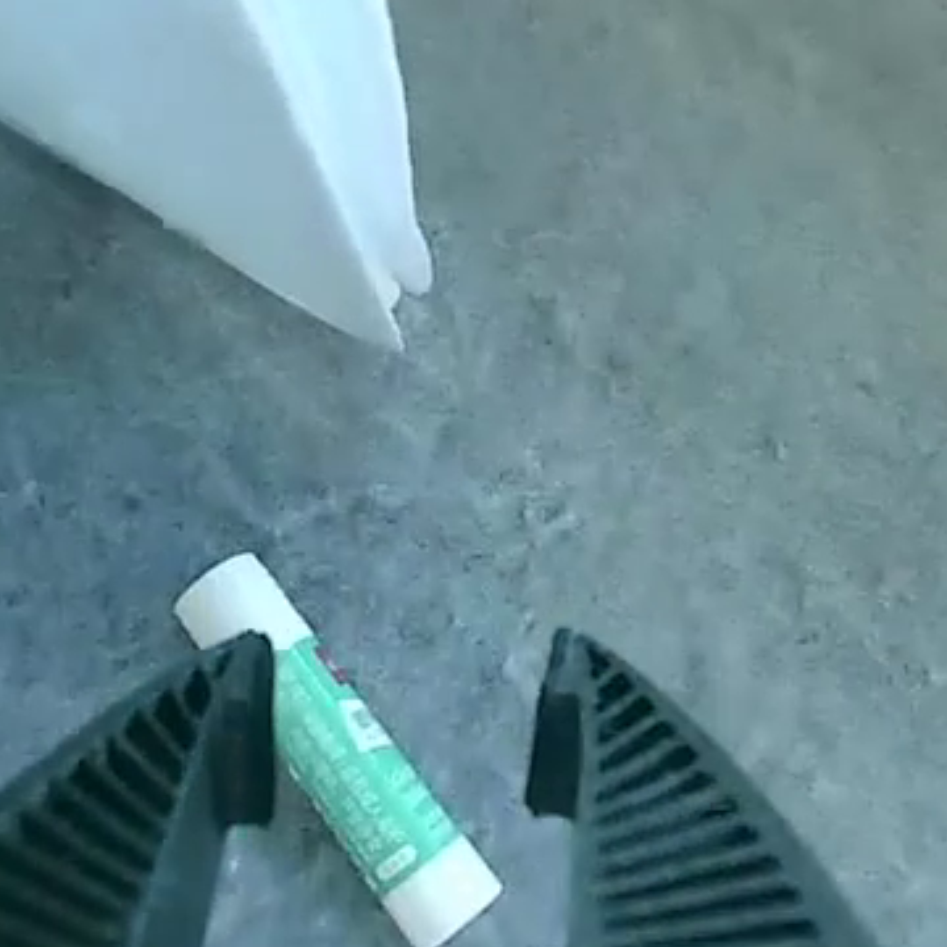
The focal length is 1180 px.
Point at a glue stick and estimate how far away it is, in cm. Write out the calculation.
Pixel: (338, 790)
Endpoints: (203, 576), (467, 928)
Size in pixels = √((467 − 203)² + (928 − 576)²) = 440 px
Real size ≈ 8.2 cm
Distance = focal length × real size ÷ size in pixels = 1180 × 8.2 ÷ 440 = 22.0 cm
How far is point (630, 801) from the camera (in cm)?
10.0
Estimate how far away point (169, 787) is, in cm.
10.5
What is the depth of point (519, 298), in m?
0.302
